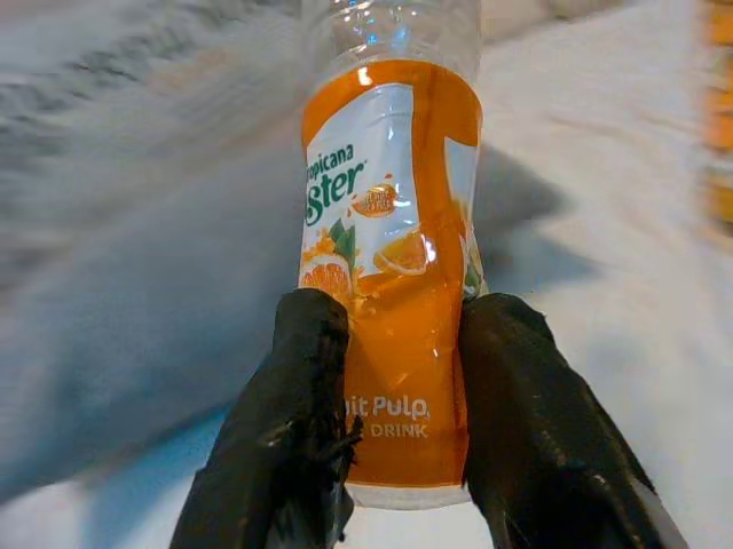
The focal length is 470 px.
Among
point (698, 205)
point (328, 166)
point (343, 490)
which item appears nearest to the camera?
point (343, 490)

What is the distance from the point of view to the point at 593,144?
19.04 inches

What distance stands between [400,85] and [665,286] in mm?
271

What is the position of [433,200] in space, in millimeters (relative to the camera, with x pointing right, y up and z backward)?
(15, 16, -102)

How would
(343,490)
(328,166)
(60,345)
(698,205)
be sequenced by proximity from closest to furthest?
(343,490)
(328,166)
(60,345)
(698,205)

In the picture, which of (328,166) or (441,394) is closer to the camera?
(441,394)

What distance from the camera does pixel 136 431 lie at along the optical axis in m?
0.314

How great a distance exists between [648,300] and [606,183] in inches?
6.32

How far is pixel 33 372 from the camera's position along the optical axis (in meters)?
0.276

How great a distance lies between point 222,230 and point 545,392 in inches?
10.48

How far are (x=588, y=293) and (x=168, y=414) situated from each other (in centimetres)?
29.8

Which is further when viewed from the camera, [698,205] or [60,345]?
[698,205]

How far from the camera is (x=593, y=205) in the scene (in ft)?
1.306

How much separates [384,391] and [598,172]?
42.6cm

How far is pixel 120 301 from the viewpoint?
287mm

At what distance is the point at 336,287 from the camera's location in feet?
0.338

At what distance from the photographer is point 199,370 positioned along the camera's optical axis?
0.299 metres

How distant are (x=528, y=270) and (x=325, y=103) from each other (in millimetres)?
283

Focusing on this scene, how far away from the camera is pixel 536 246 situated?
380 mm

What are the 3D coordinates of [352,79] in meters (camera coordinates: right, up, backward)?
(-0.003, 0.047, -0.113)

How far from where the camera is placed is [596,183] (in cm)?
42.2

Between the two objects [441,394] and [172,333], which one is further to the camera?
[172,333]

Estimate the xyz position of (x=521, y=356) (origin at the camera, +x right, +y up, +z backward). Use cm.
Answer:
(2.4, -1.3, -7.2)
